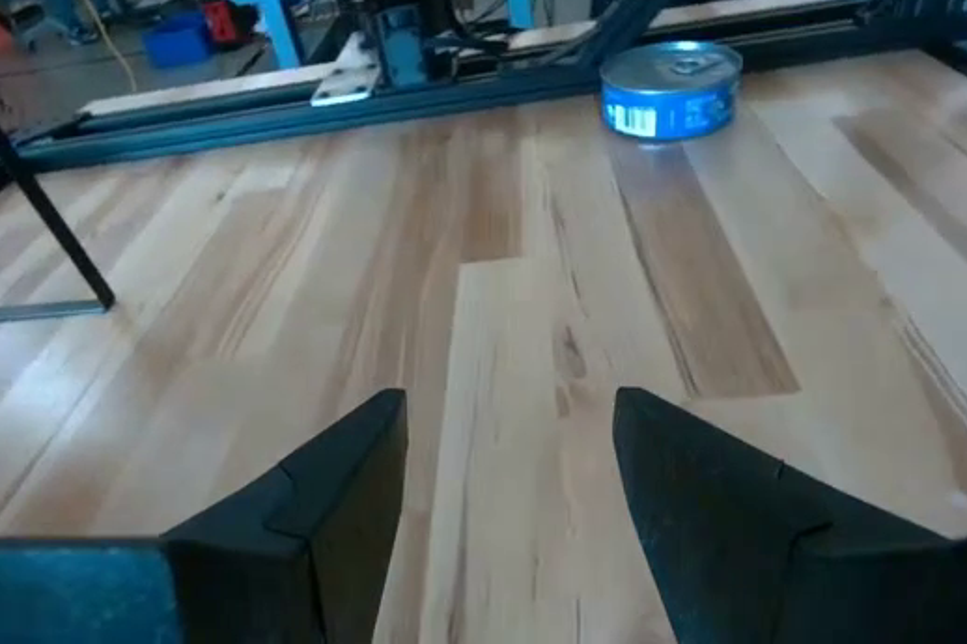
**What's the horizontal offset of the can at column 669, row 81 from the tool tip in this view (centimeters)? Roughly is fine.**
Just about 12 centimeters right.

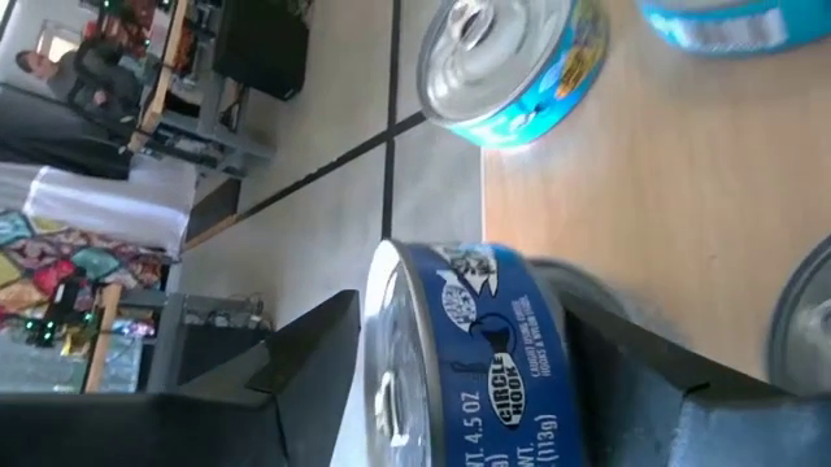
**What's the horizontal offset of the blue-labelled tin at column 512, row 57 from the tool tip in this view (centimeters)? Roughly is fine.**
Just about 3 centimeters right.

